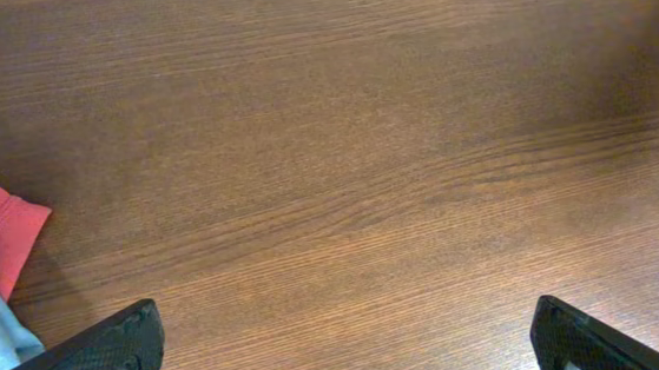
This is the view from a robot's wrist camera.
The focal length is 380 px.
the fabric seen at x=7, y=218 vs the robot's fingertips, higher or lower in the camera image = higher
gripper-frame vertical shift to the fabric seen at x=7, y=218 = down: 0.07 m
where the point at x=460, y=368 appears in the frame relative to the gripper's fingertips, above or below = below
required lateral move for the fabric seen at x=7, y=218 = left
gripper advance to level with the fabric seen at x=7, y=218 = 0.16 m
